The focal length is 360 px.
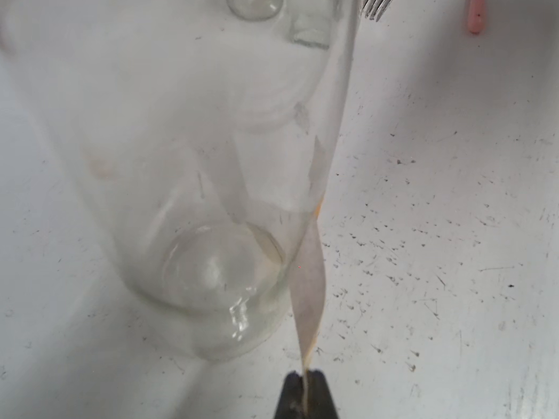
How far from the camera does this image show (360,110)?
0.28 meters

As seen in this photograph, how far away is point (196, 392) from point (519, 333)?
6.55 inches

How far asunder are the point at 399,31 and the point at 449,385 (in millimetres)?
295

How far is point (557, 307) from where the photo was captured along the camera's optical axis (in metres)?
0.19

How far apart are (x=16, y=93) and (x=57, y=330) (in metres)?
0.23

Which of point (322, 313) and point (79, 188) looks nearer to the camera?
point (322, 313)

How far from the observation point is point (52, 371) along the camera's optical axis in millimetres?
196

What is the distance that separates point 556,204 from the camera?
22.1cm

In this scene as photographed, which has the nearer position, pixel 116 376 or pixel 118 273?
pixel 116 376

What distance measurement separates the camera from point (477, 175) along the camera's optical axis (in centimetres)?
23.8

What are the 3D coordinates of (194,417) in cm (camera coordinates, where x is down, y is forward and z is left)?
(9.0, 17.8, 3.9)

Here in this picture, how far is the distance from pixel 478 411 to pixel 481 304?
0.05 metres

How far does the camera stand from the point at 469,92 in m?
0.28

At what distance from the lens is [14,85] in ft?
1.11

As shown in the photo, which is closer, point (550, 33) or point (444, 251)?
point (444, 251)

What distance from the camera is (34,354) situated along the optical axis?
7.94 inches

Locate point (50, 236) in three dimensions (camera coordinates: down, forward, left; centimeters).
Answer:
(1.5, 24.2, 14.5)

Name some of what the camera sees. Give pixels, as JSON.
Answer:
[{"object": "bottle", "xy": [153, 119]}, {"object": "pale label", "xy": [310, 280]}]
